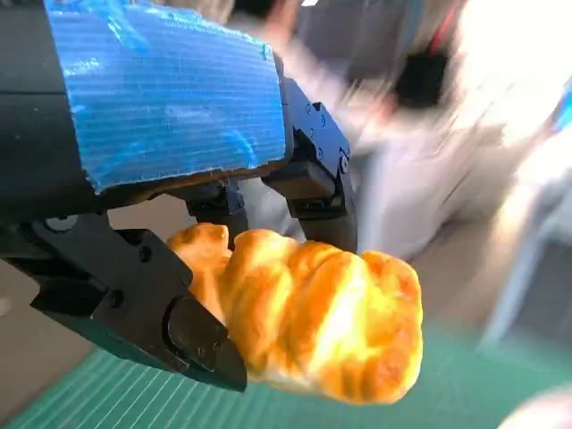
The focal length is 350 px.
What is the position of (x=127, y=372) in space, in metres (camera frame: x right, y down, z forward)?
(-0.117, 0.115, 0.258)

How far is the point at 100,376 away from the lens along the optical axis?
0.251m

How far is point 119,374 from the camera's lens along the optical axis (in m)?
0.254

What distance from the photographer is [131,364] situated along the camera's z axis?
10.43 inches

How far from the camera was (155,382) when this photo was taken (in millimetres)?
252

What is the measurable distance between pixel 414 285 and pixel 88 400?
0.766 feet

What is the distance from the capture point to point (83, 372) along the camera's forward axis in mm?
254

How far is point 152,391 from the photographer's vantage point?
245 millimetres

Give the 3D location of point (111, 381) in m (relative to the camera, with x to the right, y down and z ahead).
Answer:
(-0.124, 0.118, 0.249)

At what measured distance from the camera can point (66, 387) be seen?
0.789 feet

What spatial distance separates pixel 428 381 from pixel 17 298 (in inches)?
14.67

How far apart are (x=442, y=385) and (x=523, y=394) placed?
0.064m

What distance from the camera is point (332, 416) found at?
9.50 inches

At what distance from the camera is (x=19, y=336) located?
28.1 centimetres

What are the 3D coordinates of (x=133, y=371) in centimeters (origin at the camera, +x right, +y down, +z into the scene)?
(-11.3, 11.5, 25.9)
